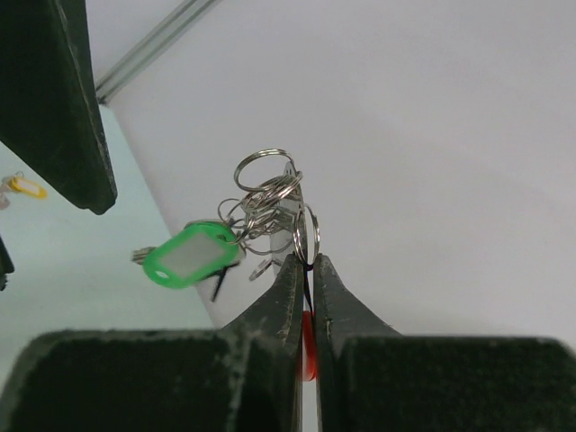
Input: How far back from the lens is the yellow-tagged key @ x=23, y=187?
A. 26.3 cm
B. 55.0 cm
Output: B
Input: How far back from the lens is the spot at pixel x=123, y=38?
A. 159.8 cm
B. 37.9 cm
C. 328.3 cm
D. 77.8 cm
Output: D
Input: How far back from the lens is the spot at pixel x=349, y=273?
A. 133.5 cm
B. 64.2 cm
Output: B
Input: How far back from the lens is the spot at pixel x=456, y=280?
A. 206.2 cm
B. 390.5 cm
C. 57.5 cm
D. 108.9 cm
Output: C
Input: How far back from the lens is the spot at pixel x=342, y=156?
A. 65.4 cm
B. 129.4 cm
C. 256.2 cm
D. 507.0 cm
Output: A
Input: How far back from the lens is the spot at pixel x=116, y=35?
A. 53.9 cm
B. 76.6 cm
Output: B
